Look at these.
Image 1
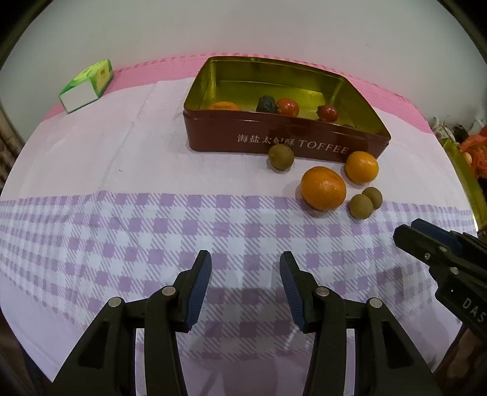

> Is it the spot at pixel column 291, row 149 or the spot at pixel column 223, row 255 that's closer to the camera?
the spot at pixel column 223, row 255
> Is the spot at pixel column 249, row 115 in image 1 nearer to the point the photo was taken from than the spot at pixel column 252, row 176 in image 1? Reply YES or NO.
YES
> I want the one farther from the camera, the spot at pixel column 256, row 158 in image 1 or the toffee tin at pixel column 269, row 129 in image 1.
the spot at pixel column 256, row 158 in image 1
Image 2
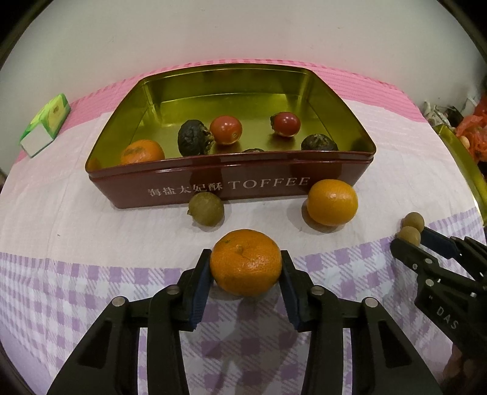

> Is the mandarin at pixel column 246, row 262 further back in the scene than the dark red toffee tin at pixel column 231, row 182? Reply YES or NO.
NO
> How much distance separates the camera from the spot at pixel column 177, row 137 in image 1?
around 196 millimetres
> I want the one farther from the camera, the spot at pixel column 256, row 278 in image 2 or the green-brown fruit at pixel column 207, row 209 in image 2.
the green-brown fruit at pixel column 207, row 209 in image 2
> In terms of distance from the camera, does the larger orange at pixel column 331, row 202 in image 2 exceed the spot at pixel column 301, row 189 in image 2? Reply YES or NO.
NO
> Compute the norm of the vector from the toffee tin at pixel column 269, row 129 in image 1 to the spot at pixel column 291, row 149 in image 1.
around 36 millimetres
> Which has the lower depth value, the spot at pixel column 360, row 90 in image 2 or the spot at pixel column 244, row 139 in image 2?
the spot at pixel column 244, row 139 in image 2
